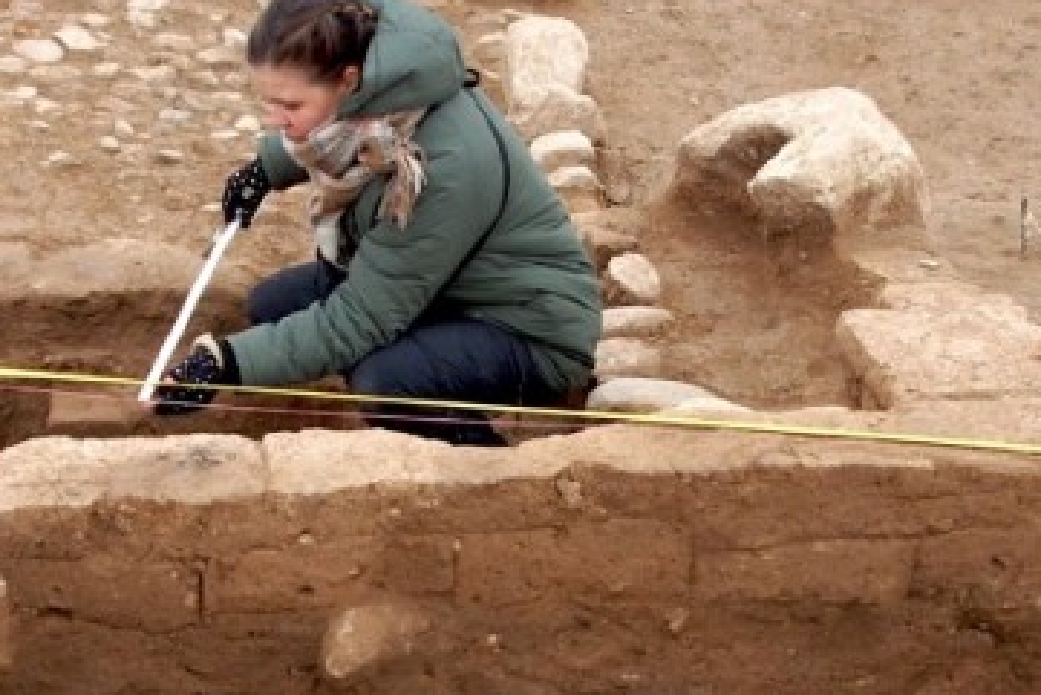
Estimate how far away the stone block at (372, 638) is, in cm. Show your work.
Edges: (318, 670), (427, 618)
Physical span ~ 23.4 cm
Apparent span = sqrt((427 - 318)**2 + (670 - 618)**2) = 121 px
Focal length ~ 1940 px
Distance from the camera = focal length * physical span / apparent span = 1940 * 23.4 / 121 = 375.2 cm
